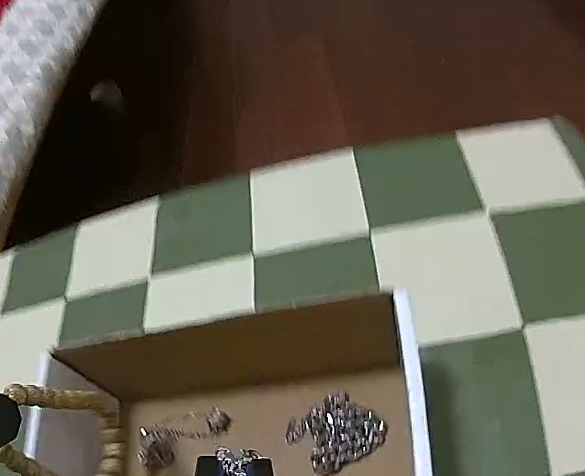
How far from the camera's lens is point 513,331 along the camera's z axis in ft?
0.802

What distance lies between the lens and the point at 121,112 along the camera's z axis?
134.8cm

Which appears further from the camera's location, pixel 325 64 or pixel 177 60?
pixel 177 60

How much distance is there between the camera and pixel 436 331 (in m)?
0.257

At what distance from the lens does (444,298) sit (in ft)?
0.875

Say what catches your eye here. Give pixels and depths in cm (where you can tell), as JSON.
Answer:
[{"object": "tan beaded bracelet", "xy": [76, 444]}, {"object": "white cardboard box", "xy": [416, 411], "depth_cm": 16.5}, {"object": "thin silver chain", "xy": [234, 468]}]

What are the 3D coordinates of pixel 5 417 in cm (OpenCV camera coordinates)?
(-10.6, 6.3, 15.2)

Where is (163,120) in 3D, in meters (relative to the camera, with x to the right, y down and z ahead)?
(-0.327, -0.317, 1.253)

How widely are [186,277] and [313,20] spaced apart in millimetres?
1255

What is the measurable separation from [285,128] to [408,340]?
95.6cm

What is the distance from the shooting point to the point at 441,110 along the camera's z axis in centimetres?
101.2

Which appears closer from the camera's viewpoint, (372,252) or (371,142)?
(372,252)

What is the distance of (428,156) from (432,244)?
0.074 metres

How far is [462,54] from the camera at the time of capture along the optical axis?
3.668 ft

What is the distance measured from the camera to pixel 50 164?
4.280 feet

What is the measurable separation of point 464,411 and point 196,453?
0.144 m

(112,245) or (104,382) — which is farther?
(112,245)

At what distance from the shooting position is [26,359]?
1.057ft
